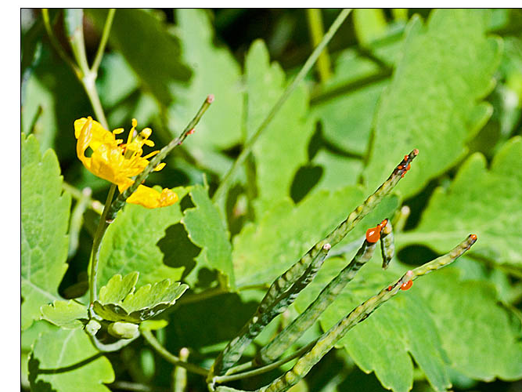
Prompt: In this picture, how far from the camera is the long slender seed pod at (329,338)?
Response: Approximately 14.5 cm.

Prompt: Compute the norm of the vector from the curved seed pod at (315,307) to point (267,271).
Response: Approximately 2.7 cm.

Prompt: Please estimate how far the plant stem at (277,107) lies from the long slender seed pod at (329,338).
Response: Approximately 5.9 cm.

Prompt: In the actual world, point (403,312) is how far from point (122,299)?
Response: Approximately 4.3 cm.

